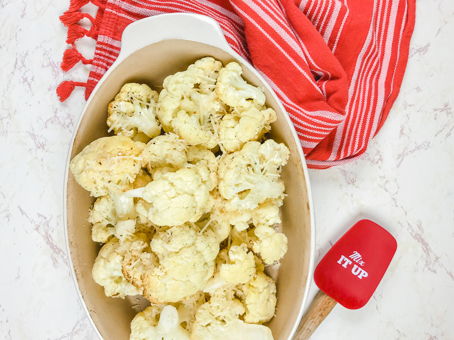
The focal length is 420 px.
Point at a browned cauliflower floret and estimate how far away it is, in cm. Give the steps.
Location: (191, 103)
Endpoints: (188, 143), (197, 60)
Span in the image = sqrt((197 - 188)^2 + (143 - 60)^2) = 83 px
Real span ≈ 6.8 cm
Depth = focal length * real span / span in the image = 420 * 6.8 / 83 = 34.4 cm
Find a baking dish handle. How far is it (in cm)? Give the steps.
Location: (171, 31)
Endpoints: (121, 36), (220, 27)
Span in the image = sqrt((220 - 121)^2 + (36 - 27)^2) = 99 px
Real span ≈ 7.7 cm
Depth = focal length * real span / span in the image = 420 * 7.7 / 99 = 32.7 cm
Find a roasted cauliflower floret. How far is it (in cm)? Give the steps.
Location: (251, 185)
Endpoints: (235, 228), (269, 139)
Span in the image = sqrt((269 - 235)^2 + (228 - 139)^2) = 95 px
Real span ≈ 7.5 cm
Depth = focal length * real span / span in the image = 420 * 7.5 / 95 = 33.2 cm
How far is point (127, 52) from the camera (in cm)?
32.7
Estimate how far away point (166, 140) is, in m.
0.32
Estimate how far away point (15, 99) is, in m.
0.40
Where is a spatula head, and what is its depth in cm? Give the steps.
Location: (356, 264)
Endpoints: (332, 297), (381, 227)
Span in the image = sqrt((381 - 332)^2 + (297 - 227)^2) = 85 px
Real span ≈ 7.9 cm
Depth = focal length * real span / span in the image = 420 * 7.9 / 85 = 39.0 cm
